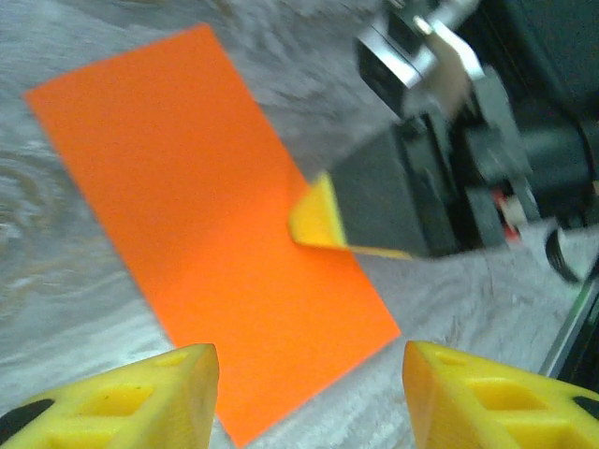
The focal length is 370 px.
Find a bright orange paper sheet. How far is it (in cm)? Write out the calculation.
Pixel: (180, 164)
Edge pixels: (115, 57), (319, 391)
Size in pixels = sqrt((319 - 115)^2 + (391 - 57)^2) = 391 px
Physical size: about 21.1 cm
Depth = focal length * physical size / size in pixels = 370 * 21.1 / 391 = 20.0 cm
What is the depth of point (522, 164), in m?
0.13
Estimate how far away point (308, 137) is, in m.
0.24
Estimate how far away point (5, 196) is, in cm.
16.1
